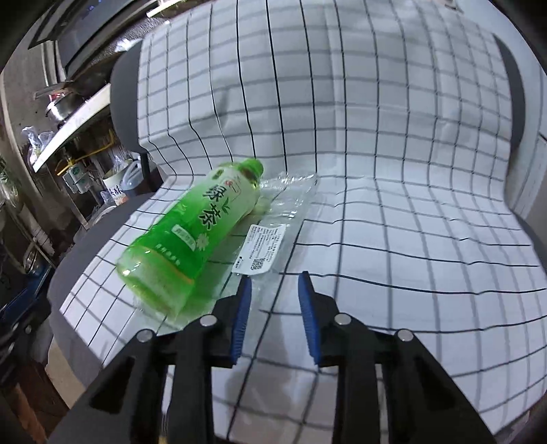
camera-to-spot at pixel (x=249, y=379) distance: 0.115 m
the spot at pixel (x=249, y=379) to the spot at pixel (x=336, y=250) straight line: 0.133 m
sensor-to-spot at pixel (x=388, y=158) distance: 0.275 m
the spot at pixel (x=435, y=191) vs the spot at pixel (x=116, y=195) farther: the spot at pixel (x=116, y=195)
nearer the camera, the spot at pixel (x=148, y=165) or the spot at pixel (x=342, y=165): the spot at pixel (x=342, y=165)
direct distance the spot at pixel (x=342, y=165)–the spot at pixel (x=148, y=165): 0.403 m
